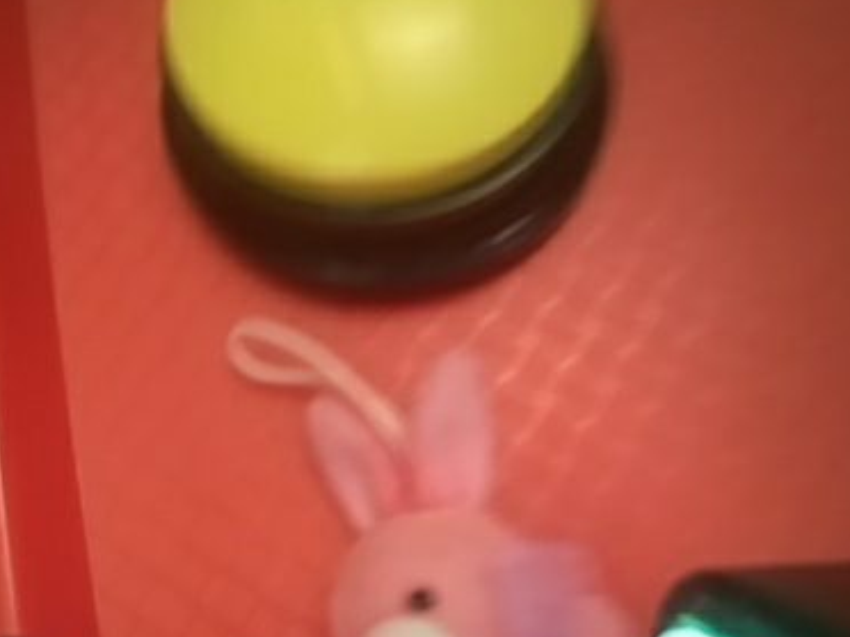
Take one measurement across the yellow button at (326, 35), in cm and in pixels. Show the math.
Real size ~ 7.0 cm
Opposite edges: (165, 35), (590, 35)
Size in pixels = 590 - 165 = 425 px
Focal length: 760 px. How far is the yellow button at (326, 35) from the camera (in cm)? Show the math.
Distance = focal length * real size / size in pixels = 760 * 7.0 / 425 = 12.5 cm
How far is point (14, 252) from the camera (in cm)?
14.4
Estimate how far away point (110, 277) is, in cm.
15.1
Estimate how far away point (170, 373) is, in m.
0.146
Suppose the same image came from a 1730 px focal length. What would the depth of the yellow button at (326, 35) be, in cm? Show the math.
Distance = focal length * real size / size in pixels = 1730 * 7.0 / 425 = 28.5 cm
